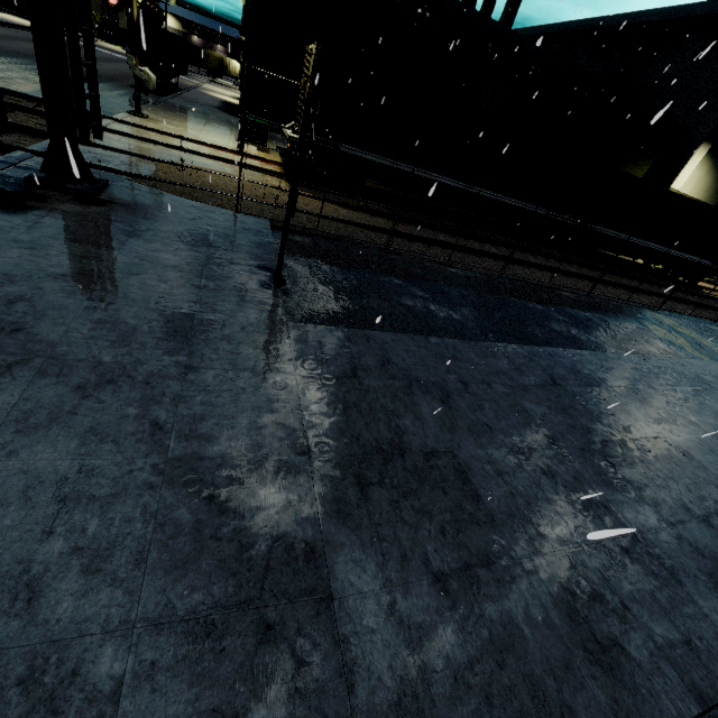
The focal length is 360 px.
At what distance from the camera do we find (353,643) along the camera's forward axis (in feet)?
7.91

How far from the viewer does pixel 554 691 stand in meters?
2.53

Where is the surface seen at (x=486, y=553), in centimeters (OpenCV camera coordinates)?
(115, 176, 325)

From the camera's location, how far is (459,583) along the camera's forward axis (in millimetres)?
2951

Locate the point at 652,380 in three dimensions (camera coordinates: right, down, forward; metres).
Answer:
(6.42, 0.48, 7.86)

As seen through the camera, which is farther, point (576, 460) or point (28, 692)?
point (576, 460)

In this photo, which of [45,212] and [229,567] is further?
[45,212]

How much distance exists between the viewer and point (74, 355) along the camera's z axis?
3719 mm

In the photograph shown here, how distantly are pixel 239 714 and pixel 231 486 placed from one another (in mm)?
1451

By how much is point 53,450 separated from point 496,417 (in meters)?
4.85

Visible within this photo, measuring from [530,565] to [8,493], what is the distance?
4.21 metres

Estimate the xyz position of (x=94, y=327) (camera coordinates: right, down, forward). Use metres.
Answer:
(-3.04, -0.37, 4.14)

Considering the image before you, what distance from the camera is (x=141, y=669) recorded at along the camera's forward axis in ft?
6.66

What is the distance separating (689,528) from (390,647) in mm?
4192

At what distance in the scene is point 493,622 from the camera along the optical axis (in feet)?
9.14

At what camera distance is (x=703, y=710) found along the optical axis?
2.71 m

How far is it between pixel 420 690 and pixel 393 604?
497mm

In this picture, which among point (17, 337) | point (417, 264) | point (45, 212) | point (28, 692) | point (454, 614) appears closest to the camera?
point (28, 692)

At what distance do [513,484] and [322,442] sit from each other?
87.2 inches

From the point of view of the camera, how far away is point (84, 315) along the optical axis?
424 centimetres

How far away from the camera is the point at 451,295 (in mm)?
9164

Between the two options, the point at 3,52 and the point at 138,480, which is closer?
the point at 138,480

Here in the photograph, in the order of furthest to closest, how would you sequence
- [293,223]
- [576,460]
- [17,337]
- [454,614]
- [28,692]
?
[293,223] > [576,460] > [17,337] > [454,614] > [28,692]
